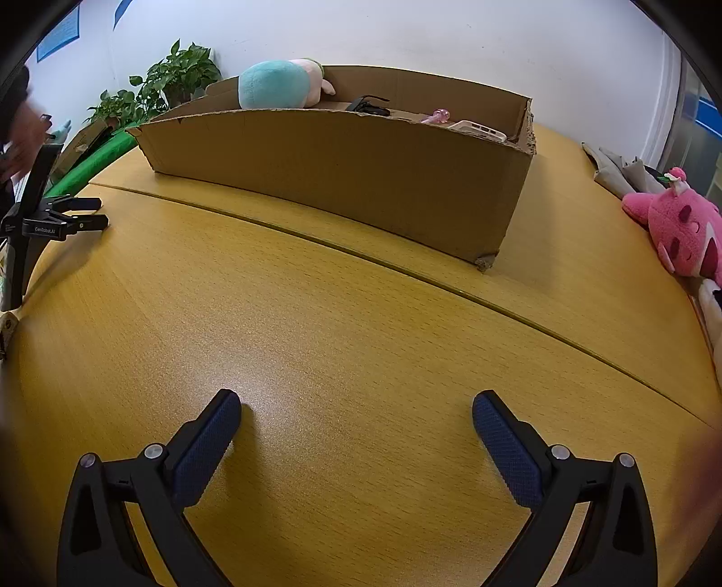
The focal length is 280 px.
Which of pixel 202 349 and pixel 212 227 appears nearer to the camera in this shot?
pixel 202 349

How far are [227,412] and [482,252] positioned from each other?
0.158m

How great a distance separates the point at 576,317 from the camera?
13.8cm

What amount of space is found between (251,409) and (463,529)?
0.343ft

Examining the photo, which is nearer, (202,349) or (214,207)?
(202,349)

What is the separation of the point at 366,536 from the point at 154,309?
16.6 cm

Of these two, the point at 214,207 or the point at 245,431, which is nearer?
the point at 245,431

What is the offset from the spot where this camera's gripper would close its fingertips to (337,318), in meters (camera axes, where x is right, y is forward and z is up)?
(-0.011, 0.008, 0.032)

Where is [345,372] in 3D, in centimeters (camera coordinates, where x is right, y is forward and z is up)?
(-0.6, 12.0, -2.8)

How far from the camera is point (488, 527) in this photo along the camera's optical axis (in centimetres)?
7.9

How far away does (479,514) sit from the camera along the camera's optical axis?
0.084 metres

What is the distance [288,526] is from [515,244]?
0.215 meters

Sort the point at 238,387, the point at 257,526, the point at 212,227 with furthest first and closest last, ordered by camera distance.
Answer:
the point at 212,227 > the point at 238,387 > the point at 257,526

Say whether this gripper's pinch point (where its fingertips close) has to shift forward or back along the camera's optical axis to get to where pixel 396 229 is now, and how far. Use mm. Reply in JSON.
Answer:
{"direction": "forward", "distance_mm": 46}

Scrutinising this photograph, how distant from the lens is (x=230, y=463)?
9.7cm

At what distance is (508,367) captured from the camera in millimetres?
121

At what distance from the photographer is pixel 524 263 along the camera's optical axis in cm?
16.4

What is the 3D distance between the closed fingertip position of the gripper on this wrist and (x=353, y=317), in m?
0.033

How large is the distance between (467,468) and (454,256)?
0.404 feet

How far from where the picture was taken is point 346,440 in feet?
0.338

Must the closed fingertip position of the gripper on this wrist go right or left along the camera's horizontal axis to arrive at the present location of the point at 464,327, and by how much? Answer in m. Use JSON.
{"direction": "right", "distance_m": 0.053}

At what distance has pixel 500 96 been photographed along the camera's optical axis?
25.4 cm

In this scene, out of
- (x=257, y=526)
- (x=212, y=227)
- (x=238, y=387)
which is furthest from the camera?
(x=212, y=227)

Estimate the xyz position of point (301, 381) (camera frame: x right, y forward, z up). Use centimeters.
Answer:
(-2.5, 11.7, -3.1)

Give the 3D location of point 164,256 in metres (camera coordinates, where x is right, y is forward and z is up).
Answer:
(-0.143, 0.168, 0.039)

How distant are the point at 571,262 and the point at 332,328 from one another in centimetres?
18.8

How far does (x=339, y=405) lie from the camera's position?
0.112 meters
